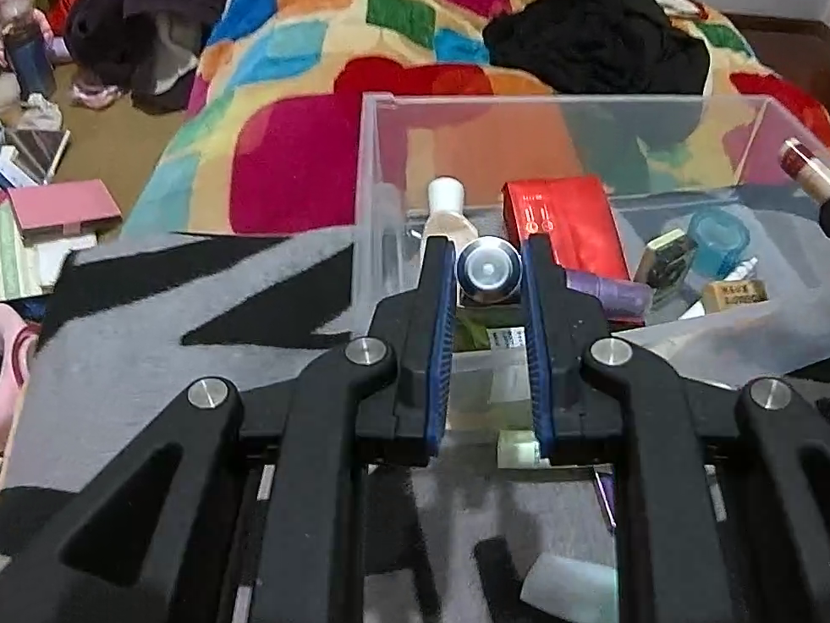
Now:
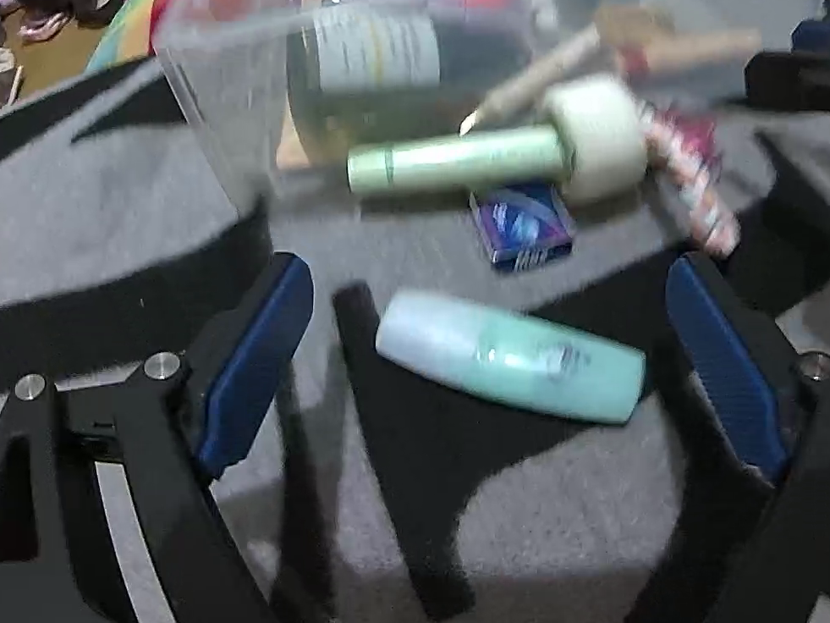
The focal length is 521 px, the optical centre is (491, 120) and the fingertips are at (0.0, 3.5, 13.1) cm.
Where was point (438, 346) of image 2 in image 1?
[575, 601]
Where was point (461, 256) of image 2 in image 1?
[584, 518]
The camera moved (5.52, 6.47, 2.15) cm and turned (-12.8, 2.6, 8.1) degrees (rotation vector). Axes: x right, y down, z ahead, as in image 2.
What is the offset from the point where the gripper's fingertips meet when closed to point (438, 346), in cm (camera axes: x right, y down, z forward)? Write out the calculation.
Same point in image 1: (575, 601)
Lens distortion: too large to triangulate
Depth by eye ≈ 12.6 cm
Right of the camera ≈ -1.4 cm
Down from the camera ≈ 5.9 cm
From the fingertips = (right, down, depth) - fingertips = (-1.4, 5.9, 12.6) - (0.0, 3.5, 13.1) = (-1.4, 2.4, -0.5) cm
If I closed now, would that point be between the fingertips? no
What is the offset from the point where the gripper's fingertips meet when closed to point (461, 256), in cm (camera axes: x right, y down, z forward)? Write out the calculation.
Same point in image 1: (584, 518)
Lens distortion: too large to triangulate
Depth by eye ≈ 16.3 cm
Right of the camera = (x - centre x) · depth / focal length = (461 - 491) · 16.3 / 521 = -0.9 cm
Down from the camera = (y - centre y) · depth / focal length = (256 - 120) · 16.3 / 521 = 4.3 cm
From the fingertips = (right, down, depth) - fingertips = (-0.9, 4.3, 16.3) - (0.0, 3.5, 13.1) = (-0.9, 0.8, 3.2) cm
If I closed now, would that point be between the fingertips? no
